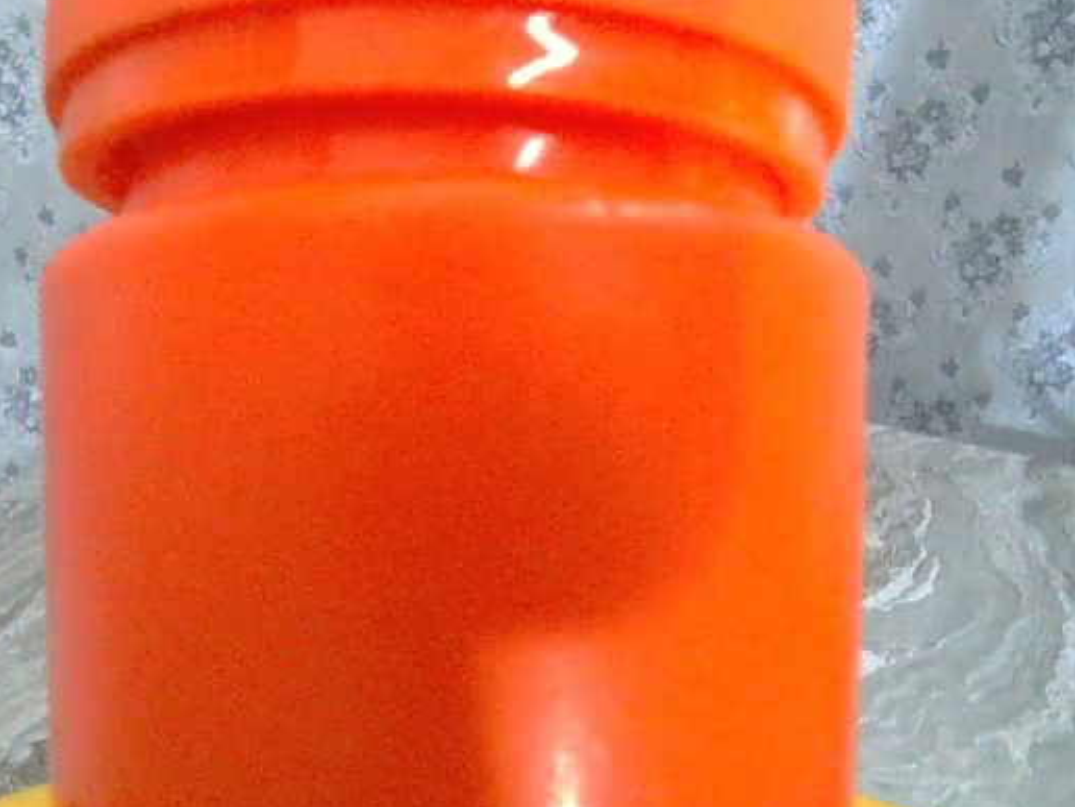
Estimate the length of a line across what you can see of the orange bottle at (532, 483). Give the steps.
Real size ≈ 5.2 cm
Edge pixels: (46, 483), (863, 483)
Size in pixels = 863 - 46 = 817 px
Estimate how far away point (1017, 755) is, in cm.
33.0
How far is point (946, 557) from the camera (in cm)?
42.9
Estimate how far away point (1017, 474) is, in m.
0.486
